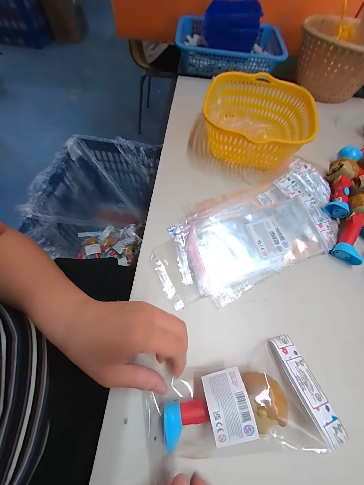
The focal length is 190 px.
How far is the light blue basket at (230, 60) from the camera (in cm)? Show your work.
Opposite edges: (175, 42), (288, 56)
Actual size ≈ 33.5 cm
Size in pixels = √((288 − 175)² + (56 − 42)²) = 114 px
Distance = focal length × actual size / size in pixels = 190 × 33.5 / 114 = 55.8 cm
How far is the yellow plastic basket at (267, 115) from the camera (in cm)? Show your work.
Opposite edges: (204, 120), (319, 121)
Actual size ≈ 22.6 cm
Size in pixels = √((319 − 204)² + (121 − 120)²) = 115 px
Distance = focal length × actual size / size in pixels = 190 × 22.6 / 115 = 37.3 cm
